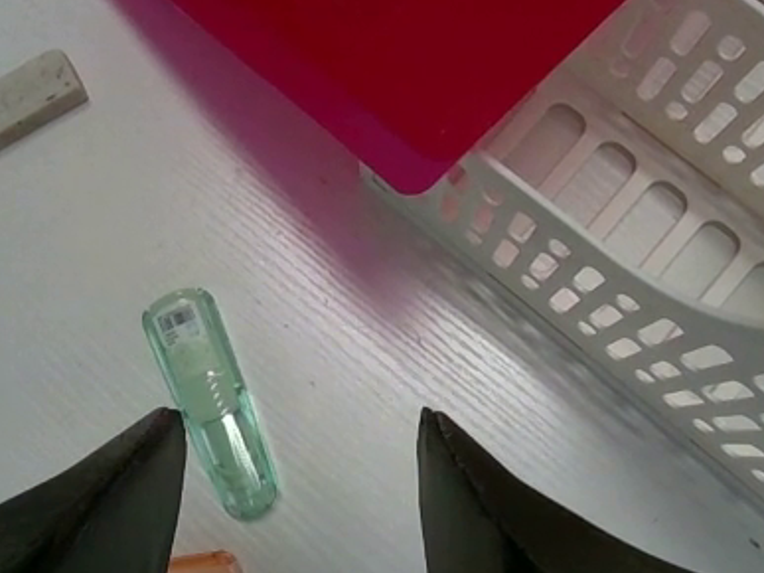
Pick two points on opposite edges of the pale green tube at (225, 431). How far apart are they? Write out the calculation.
Physical span ≈ 8.7 cm
Endpoints: (170, 293), (259, 516)
Apparent span = √((259 - 170)² + (516 - 293)²) = 240 px
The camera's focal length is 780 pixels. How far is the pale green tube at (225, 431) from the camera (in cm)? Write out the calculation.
Depth = focal length · physical span / apparent span = 780 · 8.7 / 240 = 28.3 cm
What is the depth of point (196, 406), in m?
0.28
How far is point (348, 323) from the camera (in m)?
0.29
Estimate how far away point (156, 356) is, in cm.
28.4
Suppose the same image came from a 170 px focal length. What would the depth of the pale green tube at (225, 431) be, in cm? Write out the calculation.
Depth = focal length · physical span / apparent span = 170 · 8.7 / 240 = 6.2 cm
